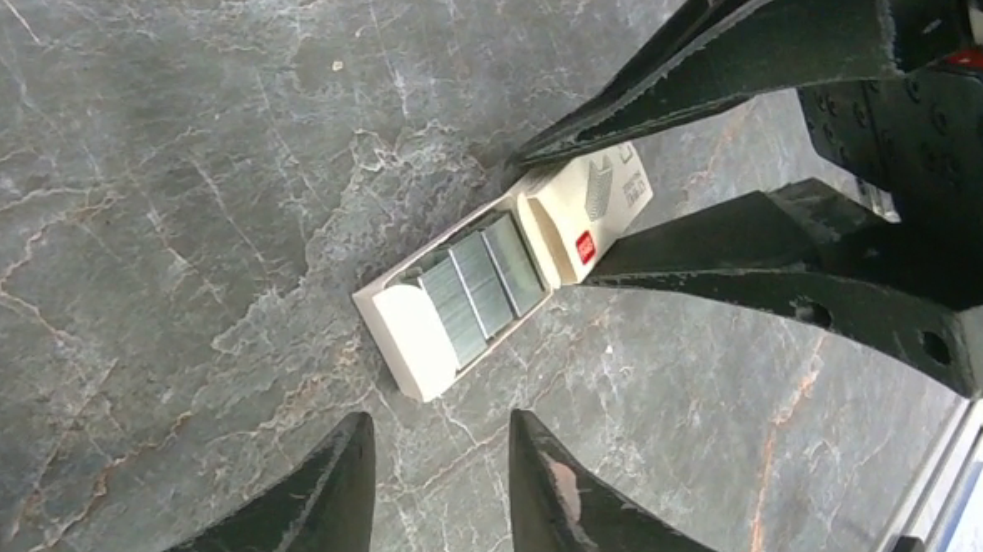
the small white staple box at [469, 287] width estimate:
1.2 in.
camera depth of the small white staple box at [469, 287]:
7.3 in.
